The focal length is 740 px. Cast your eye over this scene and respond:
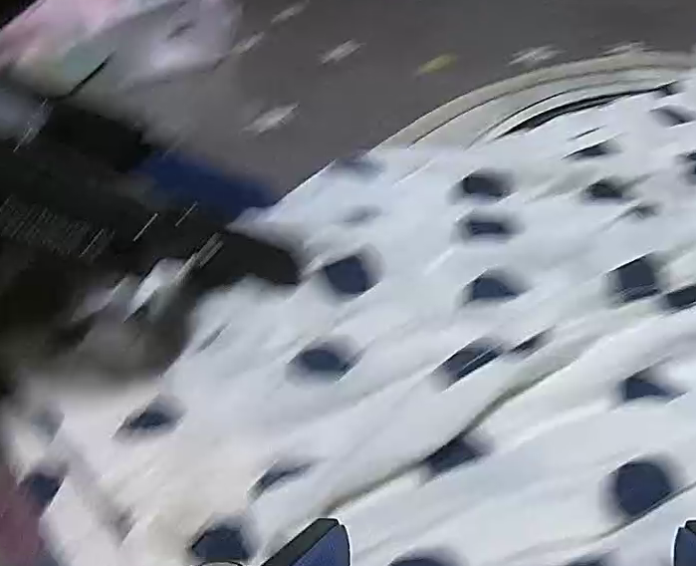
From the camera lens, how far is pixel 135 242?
0.225 meters

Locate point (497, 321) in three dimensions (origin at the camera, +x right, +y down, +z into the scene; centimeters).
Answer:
(5.0, 1.3, 24.6)

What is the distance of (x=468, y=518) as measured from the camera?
0.188m

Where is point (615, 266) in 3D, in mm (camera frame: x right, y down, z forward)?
(96, -7, 256)

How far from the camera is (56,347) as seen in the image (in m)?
0.291

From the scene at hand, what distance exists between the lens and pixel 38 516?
9.09 inches

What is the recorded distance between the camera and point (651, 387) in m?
0.214

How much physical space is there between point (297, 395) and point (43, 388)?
11.4 cm

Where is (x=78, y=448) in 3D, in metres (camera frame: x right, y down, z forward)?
(-0.096, 0.055, 0.245)

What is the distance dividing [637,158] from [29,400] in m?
0.278

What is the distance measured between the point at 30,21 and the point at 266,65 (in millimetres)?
212

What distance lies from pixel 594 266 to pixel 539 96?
0.171 meters

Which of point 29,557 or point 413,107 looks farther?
point 413,107

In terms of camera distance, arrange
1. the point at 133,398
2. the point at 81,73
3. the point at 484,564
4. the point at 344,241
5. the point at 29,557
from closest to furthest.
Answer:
the point at 484,564
the point at 29,557
the point at 133,398
the point at 344,241
the point at 81,73

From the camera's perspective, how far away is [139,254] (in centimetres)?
22.8

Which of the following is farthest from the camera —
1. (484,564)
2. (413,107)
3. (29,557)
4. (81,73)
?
(81,73)

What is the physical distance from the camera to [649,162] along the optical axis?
308 mm

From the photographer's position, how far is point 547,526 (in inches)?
7.15

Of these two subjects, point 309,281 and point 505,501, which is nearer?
point 505,501

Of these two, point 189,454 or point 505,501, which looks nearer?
point 505,501

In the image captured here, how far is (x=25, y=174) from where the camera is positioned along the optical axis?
0.209m

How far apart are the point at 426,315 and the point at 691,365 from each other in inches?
3.55

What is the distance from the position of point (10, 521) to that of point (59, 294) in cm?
11.6
